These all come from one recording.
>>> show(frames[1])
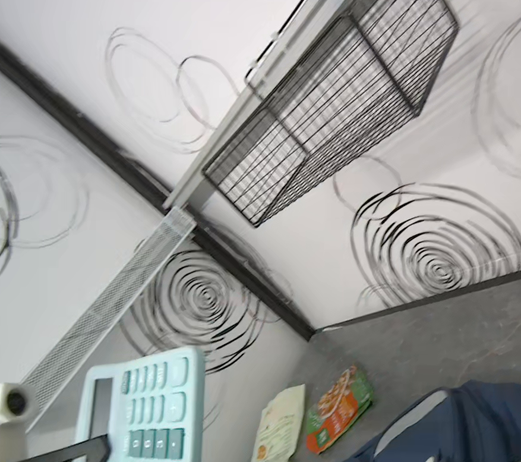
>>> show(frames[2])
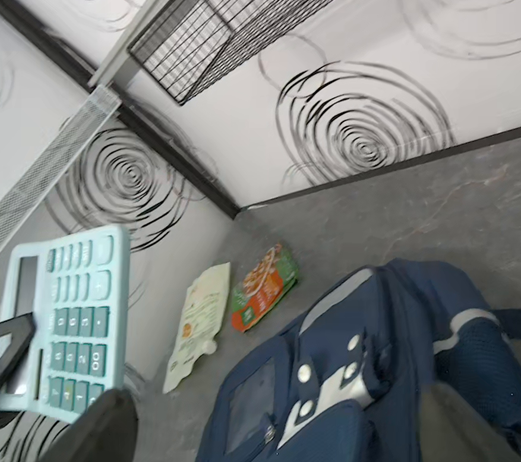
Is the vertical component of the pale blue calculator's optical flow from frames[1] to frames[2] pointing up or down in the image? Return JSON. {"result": "up"}
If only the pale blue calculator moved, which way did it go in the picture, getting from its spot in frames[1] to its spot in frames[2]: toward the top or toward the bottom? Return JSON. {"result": "toward the top"}
